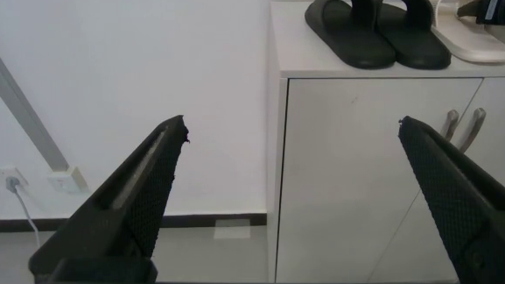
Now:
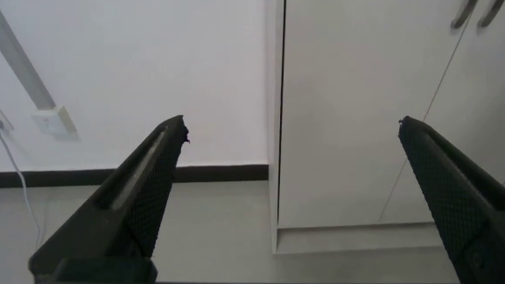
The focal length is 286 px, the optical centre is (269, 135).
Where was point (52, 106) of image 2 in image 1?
[66, 168]
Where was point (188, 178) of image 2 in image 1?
[192, 223]
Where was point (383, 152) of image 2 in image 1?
[371, 234]
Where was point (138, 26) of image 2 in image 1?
[148, 105]
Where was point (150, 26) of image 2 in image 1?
[160, 105]
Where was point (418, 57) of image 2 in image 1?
[402, 174]
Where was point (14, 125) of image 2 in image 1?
[29, 182]
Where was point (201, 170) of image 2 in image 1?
[204, 217]
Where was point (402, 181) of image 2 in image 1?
[388, 251]
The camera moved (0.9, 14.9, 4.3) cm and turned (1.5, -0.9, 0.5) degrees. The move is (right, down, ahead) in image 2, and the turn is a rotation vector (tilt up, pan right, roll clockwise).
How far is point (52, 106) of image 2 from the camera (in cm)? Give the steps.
Match in image 1: (66, 168)
Lens distortion: small
Corrected for the turn = (66, 168) rotated by (-1.5, 0.9, -0.5) degrees = (72, 177)
Shift in y = 177 − 106 = 71 px
Pixels from centre = 177 − 135 = 42 px
Depth = (focal length × move down − pixels from centre × move ahead) / shift = (286 × 14.9 − 42 × 4.3) / 71 = (4261.4 − 180.6) / 71 = 4080.8 / 71 = 57.5 cm
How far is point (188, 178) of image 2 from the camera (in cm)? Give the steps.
Match in image 1: (192, 223)
Lens distortion: small
Corrected for the turn = (192, 223) rotated by (-1.5, 0.9, -0.5) degrees = (197, 232)
Shift in y = 232 − 178 = 54 px
Pixels from centre = 232 − 135 = 97 px
Depth = (focal length × move down − pixels from centre × move ahead) / shift = (286 × 14.9 − 97 × 4.3) / 54 = (4261.4 − 417.1) / 54 = 3844.3 / 54 = 71.2 cm
